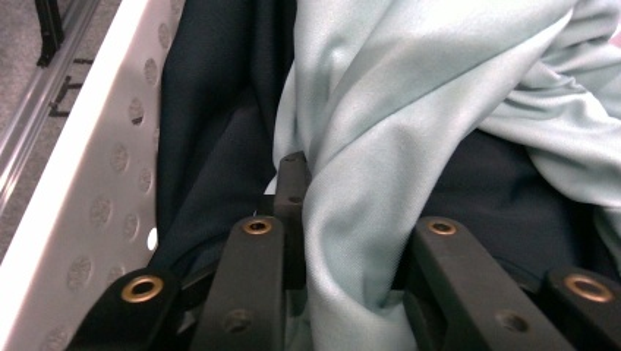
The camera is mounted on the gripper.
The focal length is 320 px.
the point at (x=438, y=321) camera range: 63 millimetres
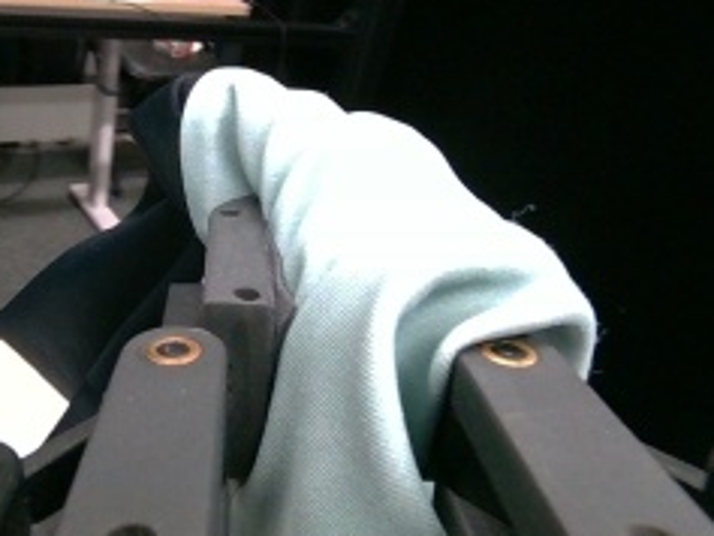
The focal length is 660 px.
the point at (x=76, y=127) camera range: 1706 millimetres
